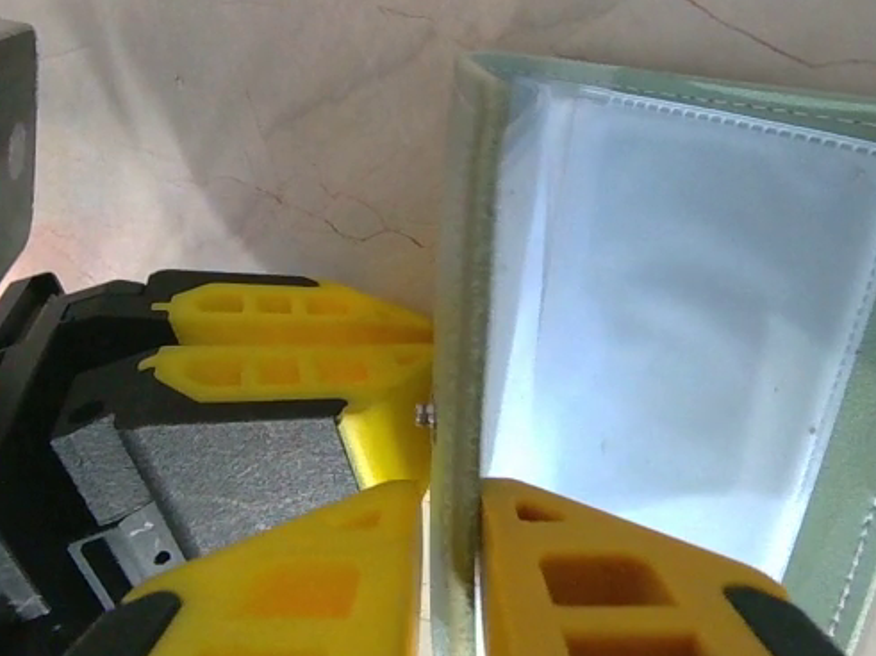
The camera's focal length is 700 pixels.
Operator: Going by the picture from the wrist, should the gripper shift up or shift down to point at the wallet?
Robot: Up
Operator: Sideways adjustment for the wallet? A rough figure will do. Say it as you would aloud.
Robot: Right forty-four millimetres
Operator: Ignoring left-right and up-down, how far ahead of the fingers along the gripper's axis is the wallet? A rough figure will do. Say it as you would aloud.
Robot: Thirty-five millimetres
